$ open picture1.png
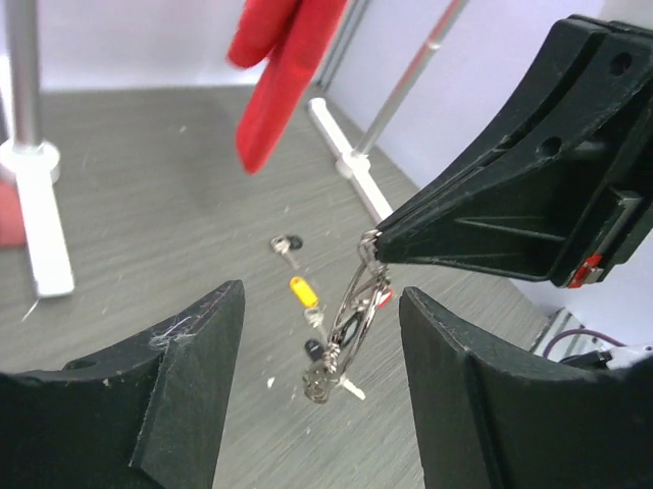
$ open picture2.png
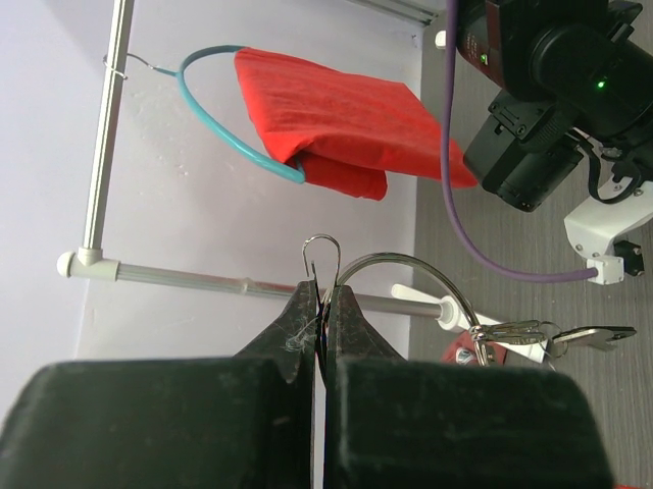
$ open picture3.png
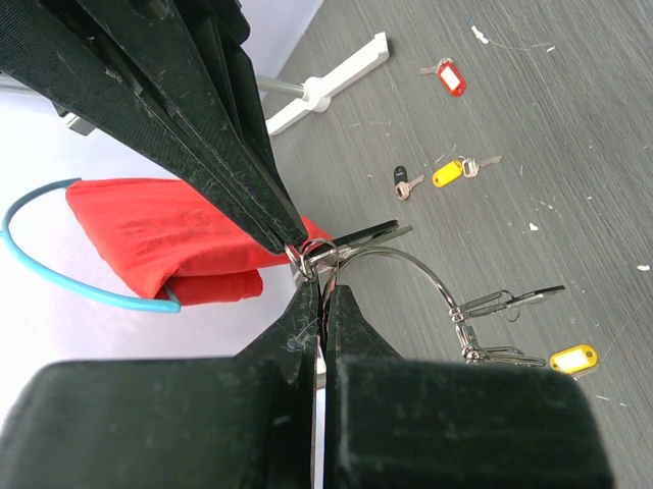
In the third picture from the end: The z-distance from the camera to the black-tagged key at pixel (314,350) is 47.1 cm.
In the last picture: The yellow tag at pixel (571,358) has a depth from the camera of 41.4 cm.
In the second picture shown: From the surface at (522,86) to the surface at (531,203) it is 10.1 cm.
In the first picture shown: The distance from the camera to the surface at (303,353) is 46.5 cm.
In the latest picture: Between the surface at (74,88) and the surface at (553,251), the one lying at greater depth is the surface at (553,251).
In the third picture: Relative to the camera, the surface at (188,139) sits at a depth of 10.9 cm.
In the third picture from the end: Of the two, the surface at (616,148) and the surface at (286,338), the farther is the surface at (286,338).
